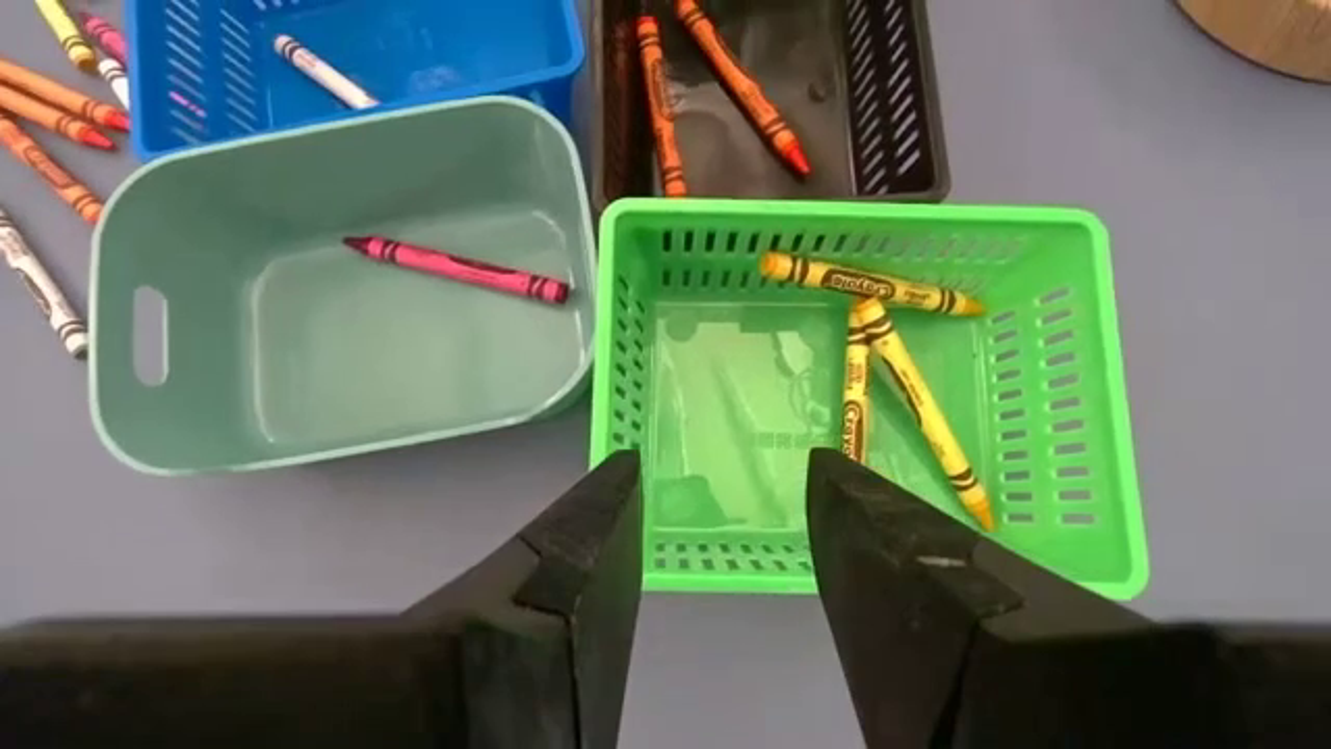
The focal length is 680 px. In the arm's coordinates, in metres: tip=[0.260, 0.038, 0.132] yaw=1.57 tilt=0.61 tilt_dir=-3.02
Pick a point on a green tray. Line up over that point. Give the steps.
Green tray: pixel (722, 342)
Spot straight below the gripper: (724, 518)
Gap right in the picture ≈ 0.001 m
Gap up in the picture ≈ 0.064 m
Picture right, in the arm's axes = (cos(yaw), sin(yaw)) = (cos(1.57), sin(1.57)) = (0.001, 1.000)
Picture up, in the arm's axes = (-sin(yaw), cos(yaw)) = (-1.000, 0.001)
Move = gap right × picture right + gap up × picture up = 0.001 × (0.001, 1.000) + 0.064 × (-1.000, 0.001) = (-0.064, 0.001) m
Goal = tip + move = (0.260, 0.038) + (-0.064, 0.001) = (0.196, 0.039) m
Distance to move = √((-0.064)² + 0.001²) = 0.064 m
Lined up to begin with (within 0.02 m)? 0.064 ≥ 0.02, so no
